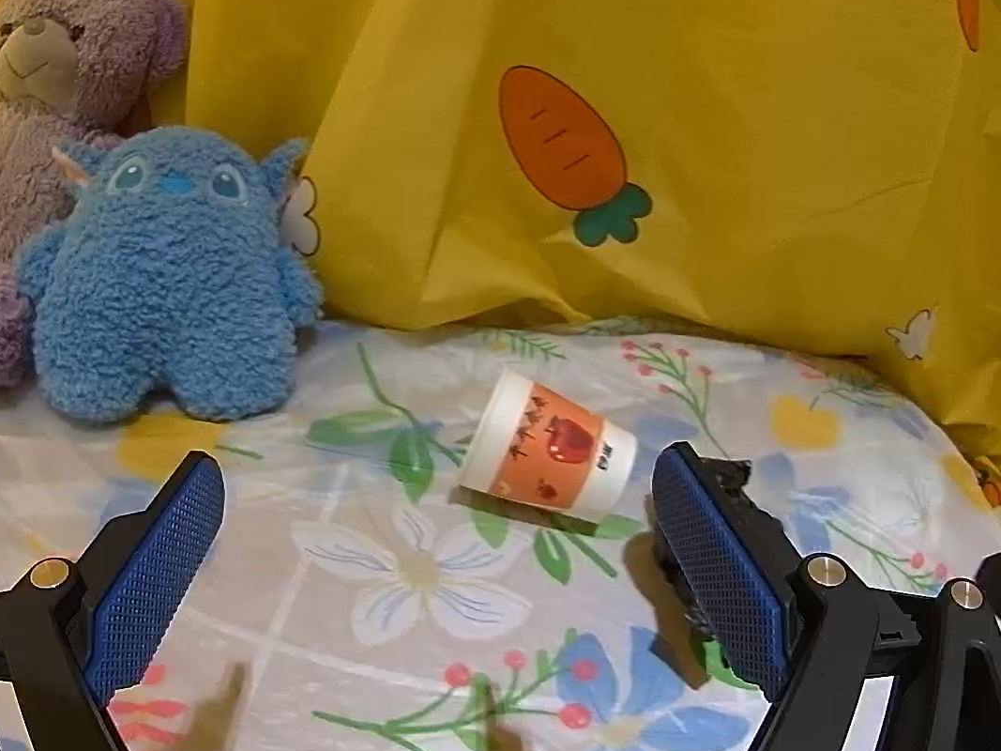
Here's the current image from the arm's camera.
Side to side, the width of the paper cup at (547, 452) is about 6 centimeters.
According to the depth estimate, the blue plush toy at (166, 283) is 30 centimeters from the camera.
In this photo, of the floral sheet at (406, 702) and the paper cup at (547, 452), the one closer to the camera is the floral sheet.
